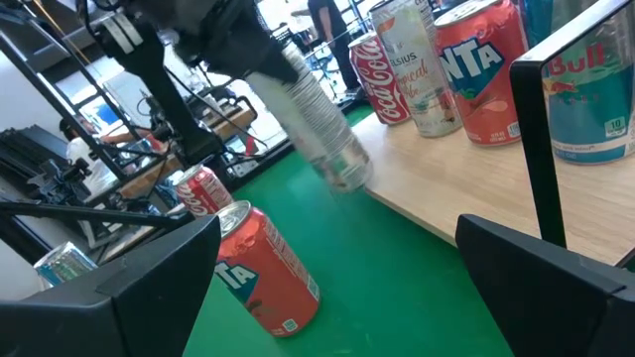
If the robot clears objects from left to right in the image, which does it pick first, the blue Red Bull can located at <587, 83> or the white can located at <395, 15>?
The white can.
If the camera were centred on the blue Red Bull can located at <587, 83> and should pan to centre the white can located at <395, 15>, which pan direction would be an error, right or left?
Right.
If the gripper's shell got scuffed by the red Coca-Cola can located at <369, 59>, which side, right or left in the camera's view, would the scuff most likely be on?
Right.
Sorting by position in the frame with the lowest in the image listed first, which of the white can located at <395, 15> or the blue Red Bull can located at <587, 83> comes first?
The blue Red Bull can.
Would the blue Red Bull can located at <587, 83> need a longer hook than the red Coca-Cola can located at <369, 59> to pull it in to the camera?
No.
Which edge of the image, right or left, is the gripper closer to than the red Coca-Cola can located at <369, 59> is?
Left.
